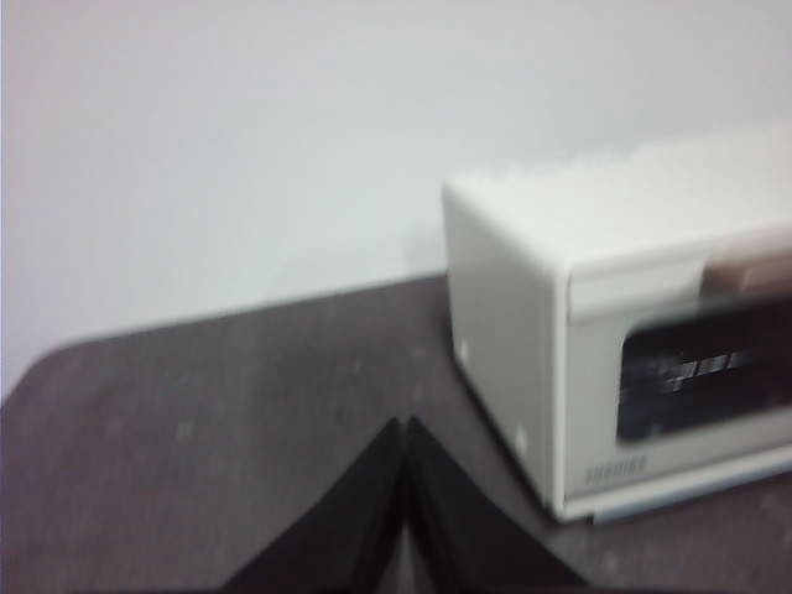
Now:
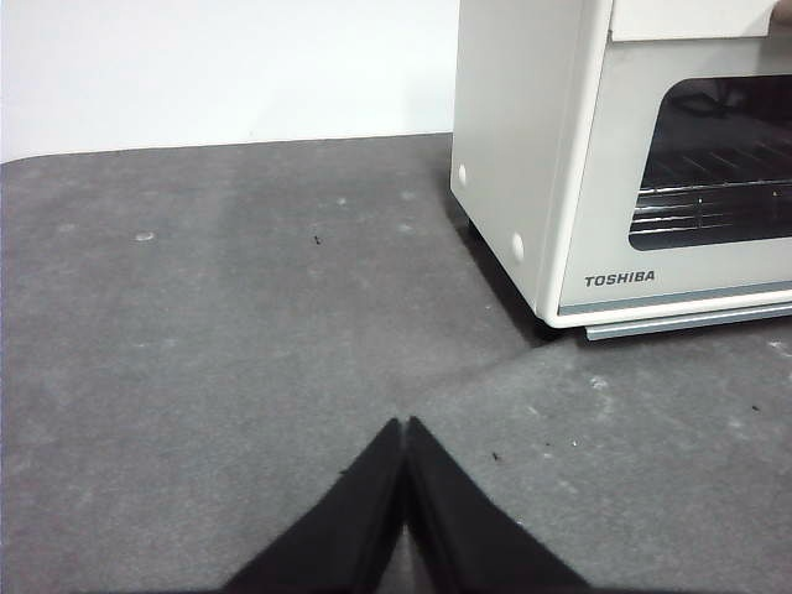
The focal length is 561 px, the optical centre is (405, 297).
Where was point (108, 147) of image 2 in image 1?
[139, 326]
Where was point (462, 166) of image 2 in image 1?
[464, 342]
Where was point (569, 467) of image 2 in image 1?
out of view
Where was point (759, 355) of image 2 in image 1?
[753, 517]
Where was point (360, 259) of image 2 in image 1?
hidden
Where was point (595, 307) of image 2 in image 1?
[598, 492]
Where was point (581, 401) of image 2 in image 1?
hidden
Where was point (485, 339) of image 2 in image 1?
hidden
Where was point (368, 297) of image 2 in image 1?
hidden
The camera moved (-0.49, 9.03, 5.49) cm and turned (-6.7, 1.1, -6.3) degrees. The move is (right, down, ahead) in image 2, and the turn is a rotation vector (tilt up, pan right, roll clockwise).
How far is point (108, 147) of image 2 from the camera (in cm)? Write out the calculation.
In image 1: (139, 326)
Lens distortion: small
With the camera's turn undone = (139, 326) rotated by (6.7, -1.1, 6.3) degrees = (127, 230)
Shift in y = 230 - 147 = 83 px
Pixels from centre = 230 - 297 = -67 px
Depth = (focal length · move down - pixels from centre · move ahead) / shift = (561 · 9.03 - (-67) · 5.49) / 83 = (5065.83 - (-367.83)) / 83 = 5433.66 / 83 = 65.5 cm
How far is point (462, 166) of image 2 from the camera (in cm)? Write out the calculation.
In image 1: (464, 342)
Lens distortion: small
With the camera's turn undone = (464, 342) rotated by (6.7, -1.1, 6.3) degrees = (451, 282)
Shift in y = 282 - 166 = 116 px
Pixels from centre = 282 - 297 = -15 px
Depth = (focal length · move down - pixels from centre · move ahead) / shift = (561 · 9.03 - (-15) · 5.49) / 116 = (5065.83 - (-82.35)) / 116 = 5148.18 / 116 = 44.4 cm
